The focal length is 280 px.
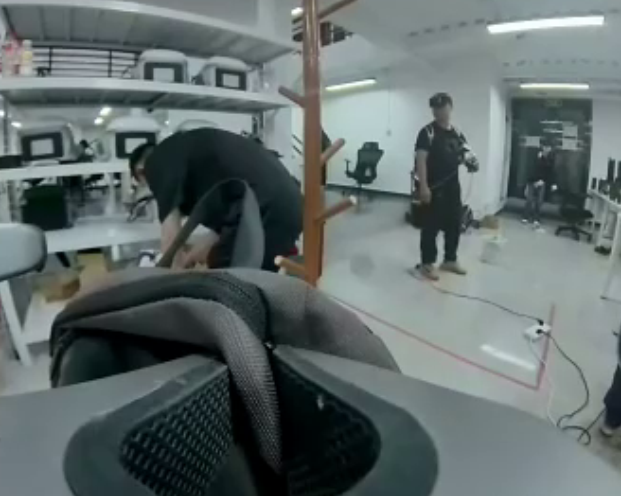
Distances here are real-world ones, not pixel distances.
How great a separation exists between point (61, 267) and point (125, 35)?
1.548 metres

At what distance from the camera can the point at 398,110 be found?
15.226 ft

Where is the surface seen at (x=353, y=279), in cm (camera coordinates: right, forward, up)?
(37.5, 254.6, -27.5)

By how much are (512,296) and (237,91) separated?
103.07 inches

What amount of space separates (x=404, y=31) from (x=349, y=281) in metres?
3.496

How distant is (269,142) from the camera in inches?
91.22

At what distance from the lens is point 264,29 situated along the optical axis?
2071 mm

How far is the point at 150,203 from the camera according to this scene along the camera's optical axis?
148.2 cm

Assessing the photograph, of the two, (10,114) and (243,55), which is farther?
(243,55)

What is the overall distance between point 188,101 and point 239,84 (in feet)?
1.154

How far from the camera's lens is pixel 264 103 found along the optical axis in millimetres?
1759

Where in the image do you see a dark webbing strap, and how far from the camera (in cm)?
(239, 383), 9.5 cm

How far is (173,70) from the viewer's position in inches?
51.49

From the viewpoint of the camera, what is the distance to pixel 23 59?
2.317 feet

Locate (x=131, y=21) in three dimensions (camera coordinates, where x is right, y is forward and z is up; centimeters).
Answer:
(-93.9, 107.0, 123.5)

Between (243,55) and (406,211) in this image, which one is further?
(406,211)

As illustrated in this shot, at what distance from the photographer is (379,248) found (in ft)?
10.989
